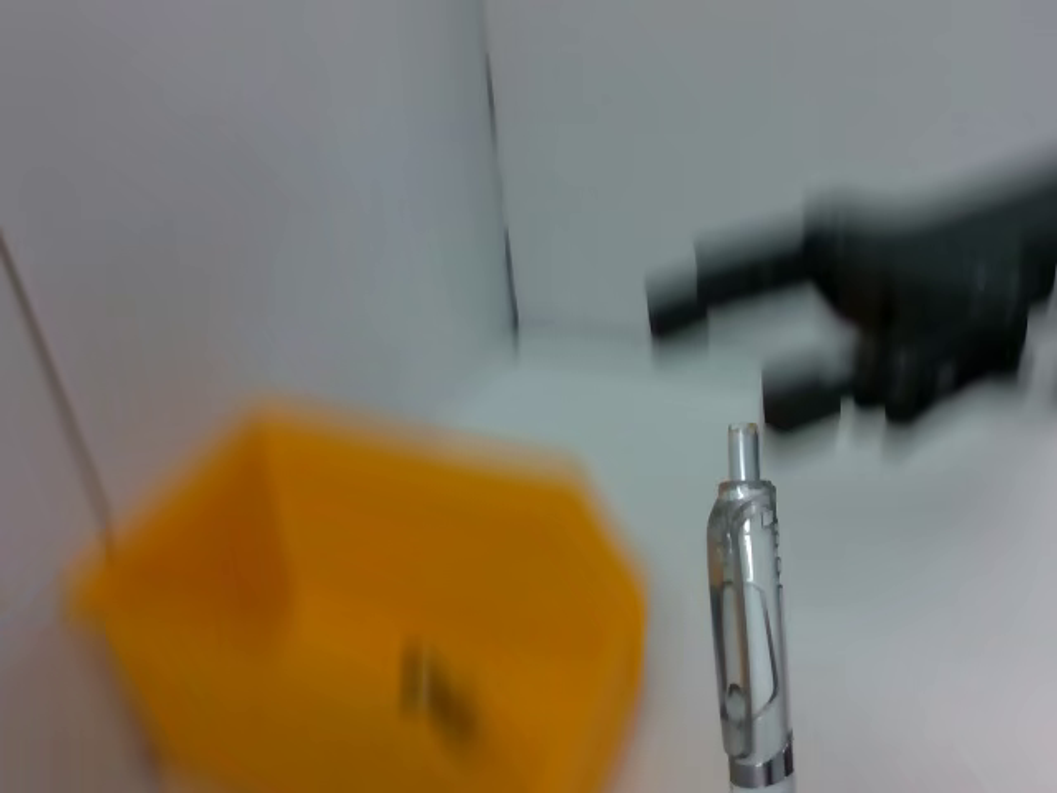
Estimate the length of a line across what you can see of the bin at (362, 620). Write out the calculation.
Actual size ≈ 25.1 cm
Opposite edges: (73, 602), (643, 602)
Size in pixels = 643 − 73 = 570 px
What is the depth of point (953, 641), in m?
0.512
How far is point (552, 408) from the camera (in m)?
0.732
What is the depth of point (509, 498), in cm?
46.9
